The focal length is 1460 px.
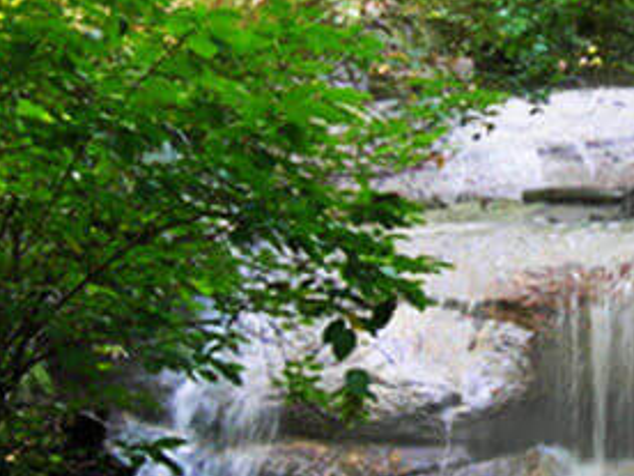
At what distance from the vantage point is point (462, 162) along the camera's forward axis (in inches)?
686

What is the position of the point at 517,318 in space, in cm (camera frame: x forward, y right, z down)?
(1206, 166, 67)

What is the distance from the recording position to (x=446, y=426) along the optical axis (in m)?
11.5

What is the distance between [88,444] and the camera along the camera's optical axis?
246 inches

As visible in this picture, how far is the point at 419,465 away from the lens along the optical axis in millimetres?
11287

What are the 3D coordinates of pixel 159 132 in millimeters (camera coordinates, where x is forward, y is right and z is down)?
(4162, -417, -290)

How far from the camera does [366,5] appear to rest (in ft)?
50.5

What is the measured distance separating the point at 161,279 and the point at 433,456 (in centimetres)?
711

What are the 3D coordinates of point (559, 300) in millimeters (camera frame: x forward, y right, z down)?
(12031, 2006, 516)

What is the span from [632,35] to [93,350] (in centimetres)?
919

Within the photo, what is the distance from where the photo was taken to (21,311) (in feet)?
15.5

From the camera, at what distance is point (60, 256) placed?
15.6 feet

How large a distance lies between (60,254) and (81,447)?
160 cm

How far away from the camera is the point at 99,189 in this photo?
169 inches

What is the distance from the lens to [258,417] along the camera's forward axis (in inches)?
464
